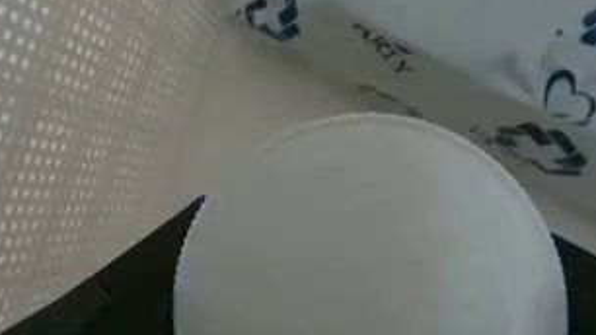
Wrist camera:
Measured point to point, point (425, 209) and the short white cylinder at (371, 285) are 0.010 metres apart.
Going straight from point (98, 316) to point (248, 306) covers 0.016 metres.
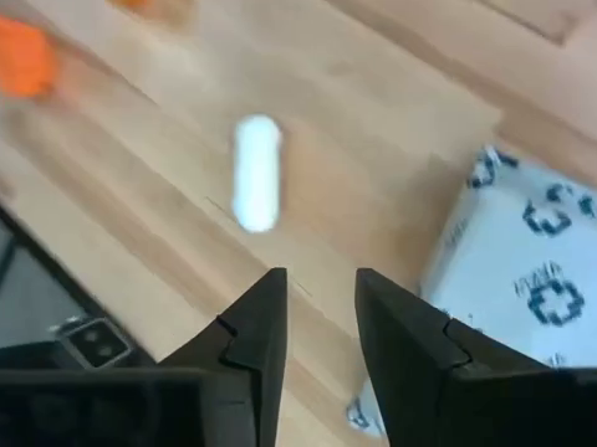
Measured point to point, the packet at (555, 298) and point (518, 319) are 0.021 metres apart.
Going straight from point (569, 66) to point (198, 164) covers 0.256 metres.
